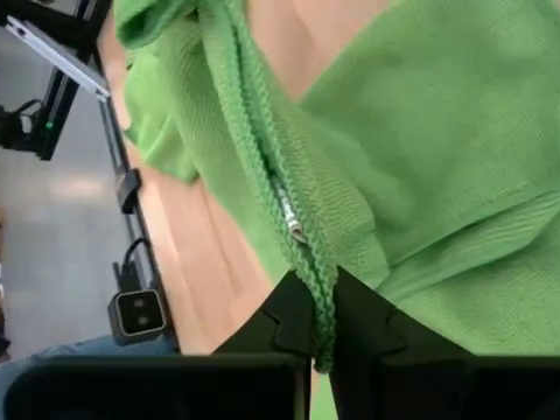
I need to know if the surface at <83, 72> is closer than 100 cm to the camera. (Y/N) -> Y
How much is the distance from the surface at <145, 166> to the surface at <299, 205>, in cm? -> Roughly 38.1 cm.
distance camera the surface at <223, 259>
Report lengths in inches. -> Maybe 12.9 in.
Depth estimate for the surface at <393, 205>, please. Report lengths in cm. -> I'd estimate 19.6 cm.
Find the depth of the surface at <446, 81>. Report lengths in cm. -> Looks like 18.7 cm.
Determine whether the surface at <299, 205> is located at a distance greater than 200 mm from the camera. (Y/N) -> N
